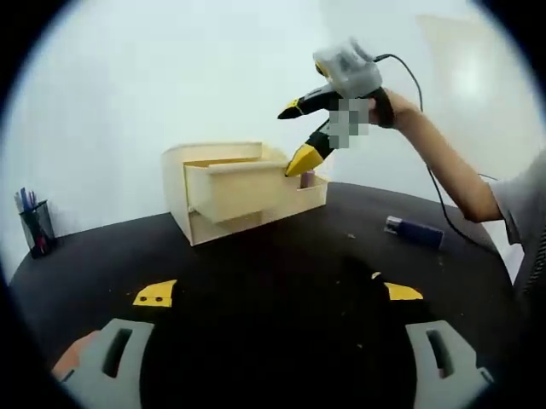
At its longest, the cream plastic drawer near <224, 191> measures roughly 123 mm.
From the lens, the cream plastic drawer near <224, 191> is about 185 mm away.
